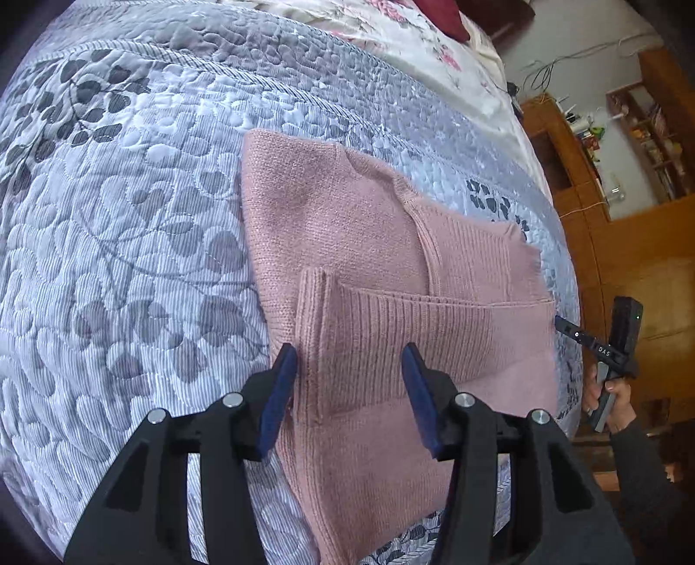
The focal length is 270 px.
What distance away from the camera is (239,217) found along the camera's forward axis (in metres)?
0.154

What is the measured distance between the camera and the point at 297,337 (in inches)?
5.28

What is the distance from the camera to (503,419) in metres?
0.070

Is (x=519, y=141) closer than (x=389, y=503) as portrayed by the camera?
No

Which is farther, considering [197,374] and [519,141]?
[519,141]

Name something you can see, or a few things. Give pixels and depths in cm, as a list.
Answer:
- quilted grey bedspread (130, 226): 10.9 cm
- pink knit sweater (347, 226): 19.5 cm

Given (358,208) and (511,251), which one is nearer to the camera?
(358,208)

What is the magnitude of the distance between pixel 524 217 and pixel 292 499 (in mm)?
557

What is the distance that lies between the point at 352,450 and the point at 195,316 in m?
0.120

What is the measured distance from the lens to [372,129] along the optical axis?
0.278m

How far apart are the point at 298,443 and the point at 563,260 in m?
0.796

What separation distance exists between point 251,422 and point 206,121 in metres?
0.200

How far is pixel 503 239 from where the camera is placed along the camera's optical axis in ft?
1.062

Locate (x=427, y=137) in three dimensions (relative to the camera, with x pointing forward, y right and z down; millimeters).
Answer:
(333, 113, -213)

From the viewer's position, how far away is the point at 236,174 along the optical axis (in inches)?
6.27

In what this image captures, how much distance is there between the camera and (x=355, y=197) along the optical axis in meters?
0.206

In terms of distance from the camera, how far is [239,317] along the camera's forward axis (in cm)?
13.9

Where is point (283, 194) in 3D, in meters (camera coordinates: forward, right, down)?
(0.167, -0.043, -0.060)
